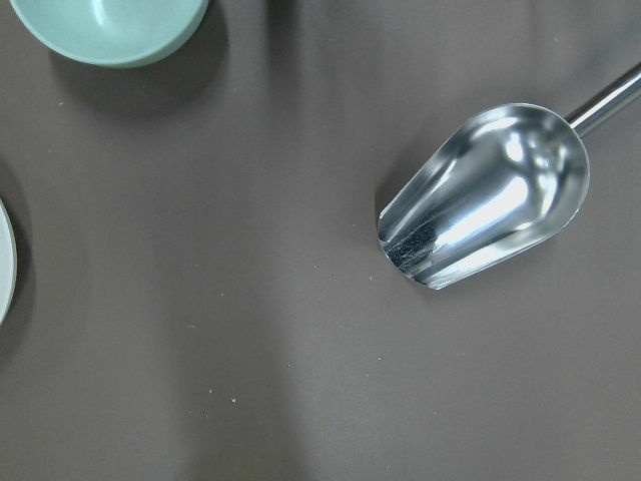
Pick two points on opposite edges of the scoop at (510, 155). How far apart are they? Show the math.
Physical span: about 9.6 cm
Opposite edges: (488, 110), (551, 236)
Span in the image = sqrt((551 - 488)^2 + (236 - 110)^2) = 141 px
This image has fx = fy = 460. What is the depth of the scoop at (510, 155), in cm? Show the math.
Distance from the camera = focal length * physical span / span in the image = 460 * 9.6 / 141 = 31.3 cm
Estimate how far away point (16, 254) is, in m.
0.356
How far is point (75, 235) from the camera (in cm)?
35.6
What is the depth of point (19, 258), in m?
0.357
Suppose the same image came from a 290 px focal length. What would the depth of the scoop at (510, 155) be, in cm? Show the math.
Distance from the camera = focal length * physical span / span in the image = 290 * 9.6 / 141 = 19.7 cm
